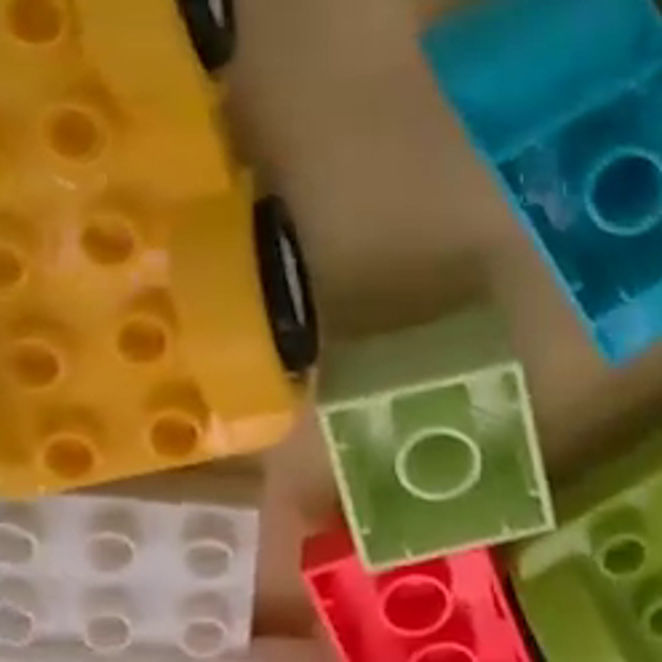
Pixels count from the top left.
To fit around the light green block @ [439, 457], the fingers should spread 1.3 inches.
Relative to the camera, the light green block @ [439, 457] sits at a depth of 6.6 inches.
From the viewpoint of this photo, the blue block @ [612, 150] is 6.0 inches away.
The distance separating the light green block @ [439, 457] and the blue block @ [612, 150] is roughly 2.3 inches.
